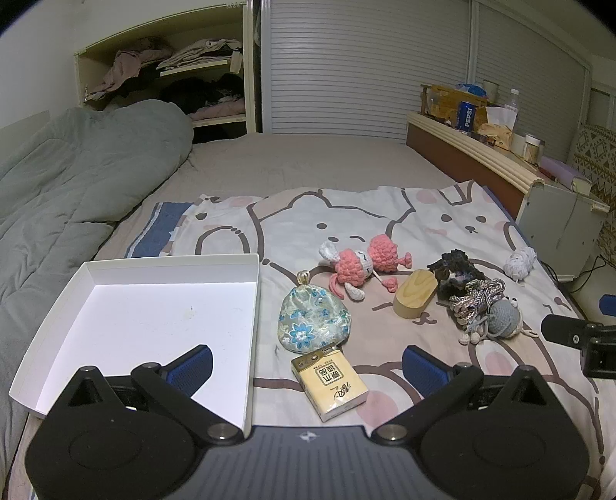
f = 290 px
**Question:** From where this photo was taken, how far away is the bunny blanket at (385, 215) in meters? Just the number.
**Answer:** 0.580

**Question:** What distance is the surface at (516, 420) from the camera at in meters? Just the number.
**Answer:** 0.052

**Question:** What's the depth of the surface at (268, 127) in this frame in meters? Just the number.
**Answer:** 1.092

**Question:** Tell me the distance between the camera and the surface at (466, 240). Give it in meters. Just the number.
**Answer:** 0.495

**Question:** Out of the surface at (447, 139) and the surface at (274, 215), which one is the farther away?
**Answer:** surface at (447, 139)

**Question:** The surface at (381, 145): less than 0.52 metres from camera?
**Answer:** no

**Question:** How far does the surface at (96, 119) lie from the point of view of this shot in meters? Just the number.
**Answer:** 0.736

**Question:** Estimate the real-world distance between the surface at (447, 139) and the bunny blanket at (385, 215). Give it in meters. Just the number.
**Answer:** 0.444

